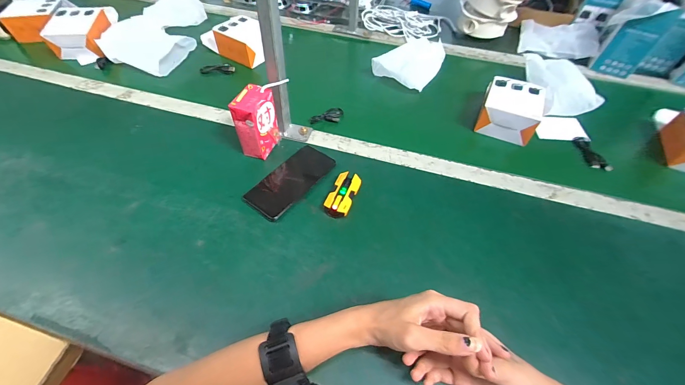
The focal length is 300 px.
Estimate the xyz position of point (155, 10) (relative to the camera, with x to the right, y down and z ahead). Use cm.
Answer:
(-50.3, -48.8, 79.2)

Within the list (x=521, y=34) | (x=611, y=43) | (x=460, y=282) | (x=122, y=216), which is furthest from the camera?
(x=521, y=34)

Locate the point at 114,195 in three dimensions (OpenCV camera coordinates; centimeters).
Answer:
(-37.9, 0.5, 49.0)

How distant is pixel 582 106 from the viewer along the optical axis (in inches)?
24.55

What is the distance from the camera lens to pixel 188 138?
575mm

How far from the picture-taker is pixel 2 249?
0.409 metres

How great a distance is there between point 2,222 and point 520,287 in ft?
2.456

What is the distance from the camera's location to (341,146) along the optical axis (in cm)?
55.7

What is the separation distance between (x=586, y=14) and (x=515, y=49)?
24.7 cm

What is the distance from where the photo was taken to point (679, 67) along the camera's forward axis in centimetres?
74.4

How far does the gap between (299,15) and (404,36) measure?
33.1 centimetres

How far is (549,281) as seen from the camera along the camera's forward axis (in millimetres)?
413

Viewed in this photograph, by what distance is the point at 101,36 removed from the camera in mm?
691

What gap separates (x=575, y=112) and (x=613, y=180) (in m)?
0.191

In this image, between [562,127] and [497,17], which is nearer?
[562,127]

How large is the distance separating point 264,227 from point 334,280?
136 millimetres

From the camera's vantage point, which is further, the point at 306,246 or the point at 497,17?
the point at 497,17

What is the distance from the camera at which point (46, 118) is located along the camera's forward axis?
0.588m

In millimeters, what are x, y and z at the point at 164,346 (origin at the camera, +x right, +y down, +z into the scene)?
(-205, 178, 341)

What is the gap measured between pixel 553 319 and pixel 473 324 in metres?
0.188

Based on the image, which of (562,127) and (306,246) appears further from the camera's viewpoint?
(562,127)

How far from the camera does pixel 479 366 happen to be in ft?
0.860

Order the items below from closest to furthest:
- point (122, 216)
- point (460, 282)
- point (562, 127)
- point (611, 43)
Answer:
1. point (460, 282)
2. point (122, 216)
3. point (562, 127)
4. point (611, 43)
